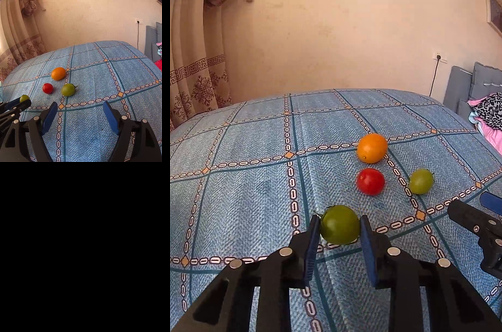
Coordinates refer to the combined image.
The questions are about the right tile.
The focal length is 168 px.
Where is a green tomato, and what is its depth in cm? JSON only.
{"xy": [339, 225], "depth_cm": 11.0}
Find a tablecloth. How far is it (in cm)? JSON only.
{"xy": [245, 152], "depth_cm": 20.9}
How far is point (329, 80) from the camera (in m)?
0.926
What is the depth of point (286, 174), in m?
0.187
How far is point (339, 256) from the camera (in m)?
0.129
